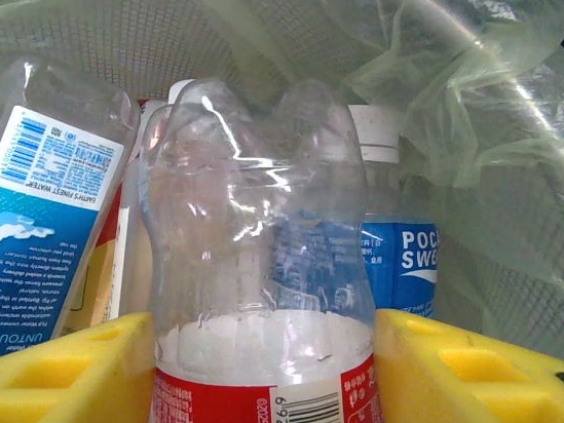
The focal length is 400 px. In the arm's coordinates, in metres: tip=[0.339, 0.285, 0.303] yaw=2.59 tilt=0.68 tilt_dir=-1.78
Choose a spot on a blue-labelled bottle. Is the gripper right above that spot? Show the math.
Blue-labelled bottle: at (25, 210)
Going straight down, the gripper lands at: (265, 331)
Offset right in the image ≈ -0.093 m
Offset up in the image ≈ 0.034 m
Image right, in the arm's axes = (cos(yaw), sin(yaw)) = (cos(2.59), sin(2.59)) = (-0.852, 0.524)
Image up, in the arm's axes = (-sin(yaw), cos(yaw)) = (-0.524, -0.852)
Move = offset right × image right + offset up × image up = -0.093 × (-0.852, 0.524) + 0.034 × (-0.524, -0.852) = (0.061, -0.078) m
New position = tip + move = (0.339, 0.285) + (0.061, -0.078) = (0.400, 0.207) m
Distance to move = √(0.061² + (-0.078)²) = 0.099 m
Lined up (within 0.02 m)? 0.099 ≥ 0.02, so no
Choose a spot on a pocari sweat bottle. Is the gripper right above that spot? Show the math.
Pocari sweat bottle: at (400, 241)
Going straight down, the gripper lands at: (265, 331)
Offset right in the image ≈ 0.034 m
Offset up in the image ≈ 0.022 m
Image right, in the arm's axes = (cos(yaw), sin(yaw)) = (cos(2.59), sin(2.59)) = (-0.852, 0.524)
Image up, in the arm's axes = (-sin(yaw), cos(yaw)) = (-0.524, -0.852)
Move = offset right × image right + offset up × image up = 0.034 × (-0.852, 0.524) + 0.022 × (-0.524, -0.852) = (-0.040, -0.001) m
New position = tip + move = (0.339, 0.285) + (-0.040, -0.001) = (0.299, 0.284) m
Distance to move = √((-0.040)² + (-0.001)²) = 0.040 m
Lined up (within 0.02 m)? 0.040 ≥ 0.02, so no
